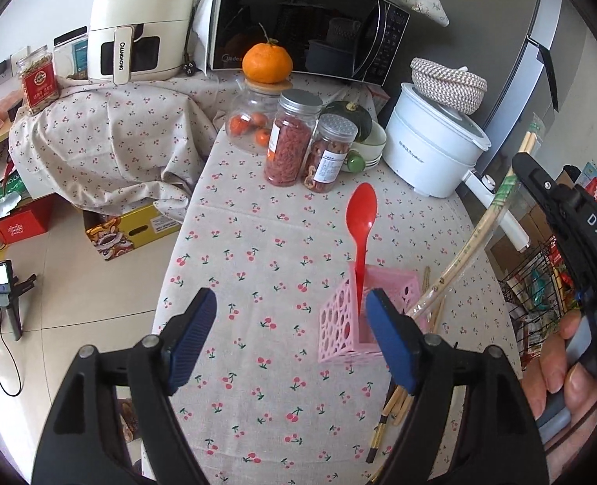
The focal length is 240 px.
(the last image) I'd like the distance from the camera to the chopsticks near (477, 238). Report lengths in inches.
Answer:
Around 5.1 in.
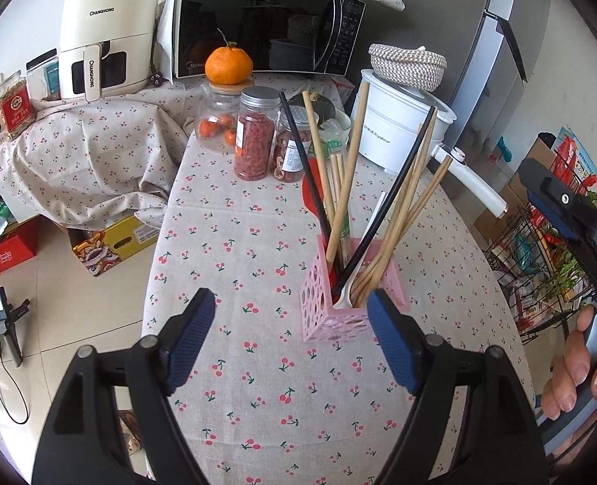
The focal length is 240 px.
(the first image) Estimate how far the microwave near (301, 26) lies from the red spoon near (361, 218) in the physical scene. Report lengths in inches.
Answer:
16.9 in
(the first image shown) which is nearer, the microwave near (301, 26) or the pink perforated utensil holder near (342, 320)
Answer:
The pink perforated utensil holder, by the look of it.
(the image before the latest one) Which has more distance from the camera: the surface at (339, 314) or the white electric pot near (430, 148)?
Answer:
The white electric pot near (430, 148), I'd say.
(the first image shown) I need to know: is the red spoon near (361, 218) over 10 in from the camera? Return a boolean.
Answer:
false
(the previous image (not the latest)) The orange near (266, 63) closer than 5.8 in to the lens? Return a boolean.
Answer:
false
